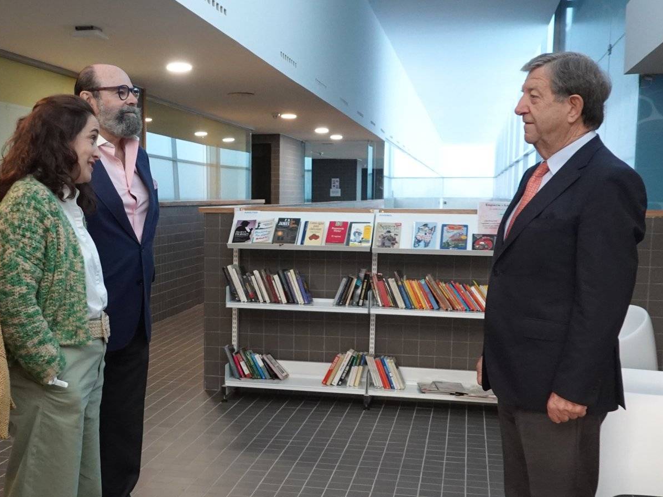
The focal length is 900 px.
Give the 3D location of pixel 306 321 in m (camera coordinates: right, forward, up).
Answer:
(-0.18, 6.36, -0.52)

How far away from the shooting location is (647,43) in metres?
7.00

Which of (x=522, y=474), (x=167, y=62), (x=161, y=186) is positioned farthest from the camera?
(x=161, y=186)

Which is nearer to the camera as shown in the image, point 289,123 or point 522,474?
point 522,474

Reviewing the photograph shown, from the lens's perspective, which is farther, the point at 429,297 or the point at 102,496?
the point at 429,297

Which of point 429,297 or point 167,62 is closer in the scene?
point 429,297

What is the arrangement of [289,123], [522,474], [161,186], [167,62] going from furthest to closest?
[289,123] → [161,186] → [167,62] → [522,474]

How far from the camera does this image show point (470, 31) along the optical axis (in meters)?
17.4

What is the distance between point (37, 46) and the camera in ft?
24.2

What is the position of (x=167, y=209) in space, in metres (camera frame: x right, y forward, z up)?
(-1.87, 10.17, 0.44)

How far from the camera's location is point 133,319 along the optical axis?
316 cm

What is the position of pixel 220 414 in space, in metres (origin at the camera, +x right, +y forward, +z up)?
(-0.71, 5.68, -1.06)

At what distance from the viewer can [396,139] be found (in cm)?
2168

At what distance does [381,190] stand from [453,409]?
51.7 feet

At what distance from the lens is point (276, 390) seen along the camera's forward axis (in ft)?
20.2

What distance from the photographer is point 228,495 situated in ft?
13.4

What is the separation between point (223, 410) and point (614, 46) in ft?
17.1

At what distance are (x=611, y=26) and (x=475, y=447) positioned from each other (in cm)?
530

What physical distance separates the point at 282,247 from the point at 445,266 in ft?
3.60

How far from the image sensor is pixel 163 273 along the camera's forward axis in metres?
9.87

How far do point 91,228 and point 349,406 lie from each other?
3.24m

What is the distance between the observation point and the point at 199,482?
4256 millimetres

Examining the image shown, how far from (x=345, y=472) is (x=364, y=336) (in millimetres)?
1879
